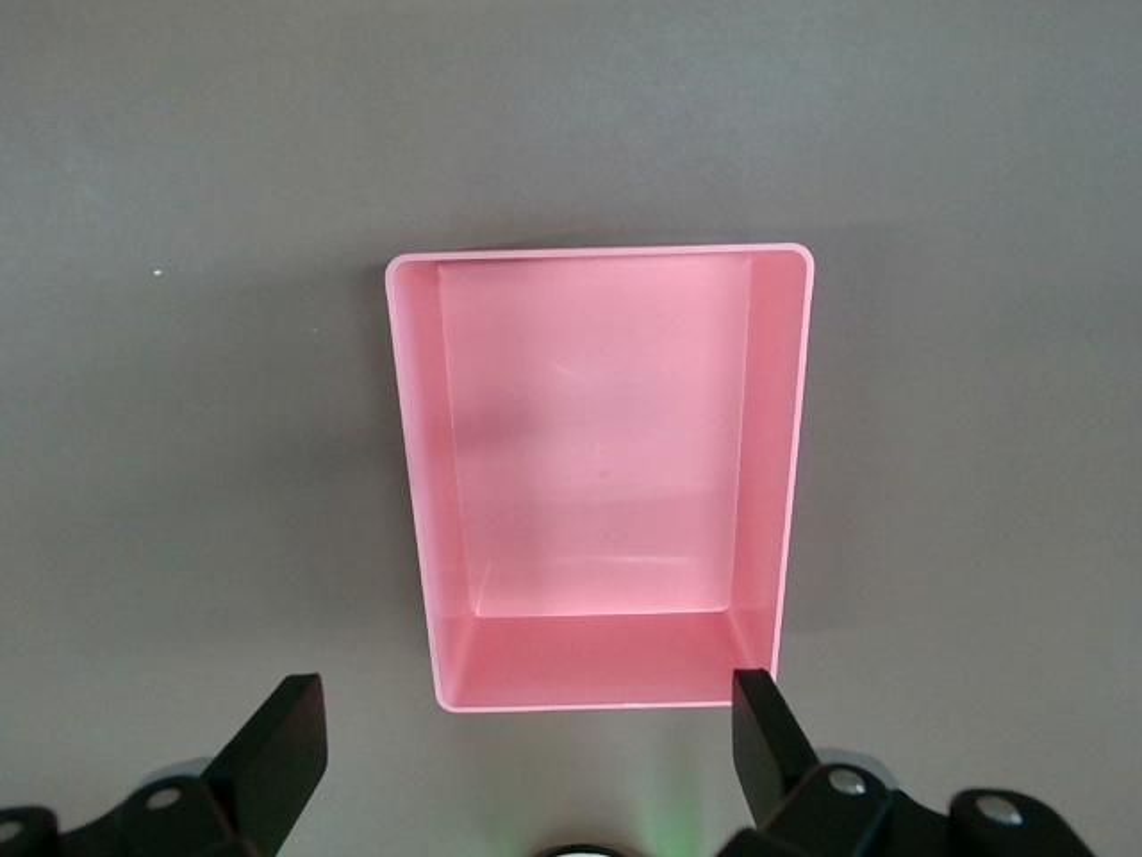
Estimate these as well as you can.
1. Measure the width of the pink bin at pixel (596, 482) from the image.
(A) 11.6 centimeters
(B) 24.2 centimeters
B
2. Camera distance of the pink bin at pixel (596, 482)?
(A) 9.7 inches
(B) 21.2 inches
B
